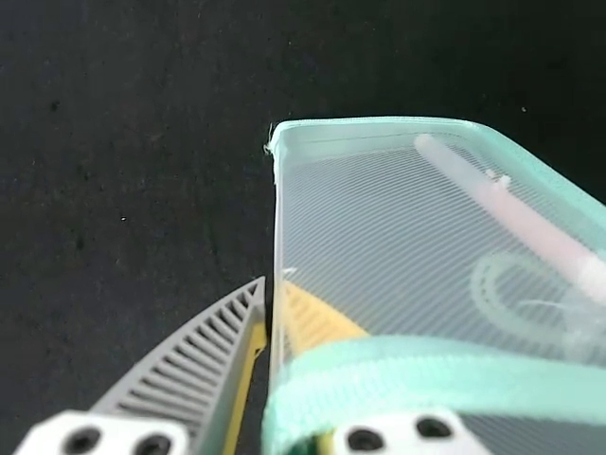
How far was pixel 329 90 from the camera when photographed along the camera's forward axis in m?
0.23

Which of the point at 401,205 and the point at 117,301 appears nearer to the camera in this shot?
the point at 401,205

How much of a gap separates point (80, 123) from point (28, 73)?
1.45 inches

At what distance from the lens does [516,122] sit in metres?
0.23

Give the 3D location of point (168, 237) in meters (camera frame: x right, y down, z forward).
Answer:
(-0.072, 0.009, 0.246)

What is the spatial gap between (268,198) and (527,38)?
156mm

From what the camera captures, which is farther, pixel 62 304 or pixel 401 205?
pixel 62 304

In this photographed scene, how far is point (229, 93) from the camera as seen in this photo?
229 mm

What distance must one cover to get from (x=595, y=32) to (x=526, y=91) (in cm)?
4.4

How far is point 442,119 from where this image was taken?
226mm

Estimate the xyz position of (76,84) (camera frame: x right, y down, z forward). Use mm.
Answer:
(-115, -73, 230)

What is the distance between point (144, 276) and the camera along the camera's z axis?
0.826 feet

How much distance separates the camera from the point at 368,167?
21.2 centimetres

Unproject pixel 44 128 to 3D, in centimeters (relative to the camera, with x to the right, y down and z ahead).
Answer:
(-13.6, -5.1, 23.5)

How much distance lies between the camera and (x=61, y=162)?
0.785 ft

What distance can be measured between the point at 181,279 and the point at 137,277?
25 mm

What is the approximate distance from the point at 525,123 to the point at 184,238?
0.639 ft

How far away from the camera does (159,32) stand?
0.733 feet

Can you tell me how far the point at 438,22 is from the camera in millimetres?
218

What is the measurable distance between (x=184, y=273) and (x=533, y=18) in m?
0.23
